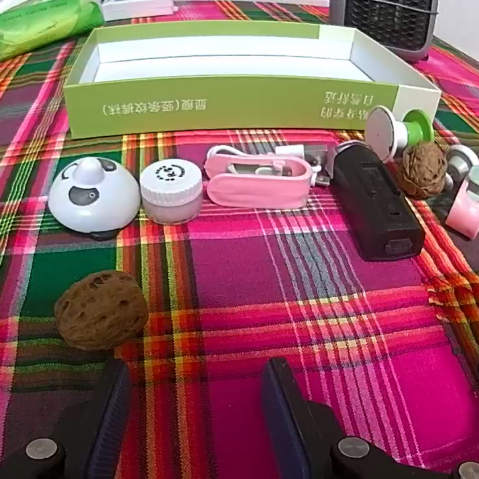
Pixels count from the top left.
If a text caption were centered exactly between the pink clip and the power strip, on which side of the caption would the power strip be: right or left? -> left
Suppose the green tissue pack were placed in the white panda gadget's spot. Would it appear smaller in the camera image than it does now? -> no
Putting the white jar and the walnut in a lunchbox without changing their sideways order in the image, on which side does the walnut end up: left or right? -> right
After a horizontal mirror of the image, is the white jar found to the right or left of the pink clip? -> right
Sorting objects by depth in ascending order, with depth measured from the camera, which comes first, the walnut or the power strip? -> the walnut
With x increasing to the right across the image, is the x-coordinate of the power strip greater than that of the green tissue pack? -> yes
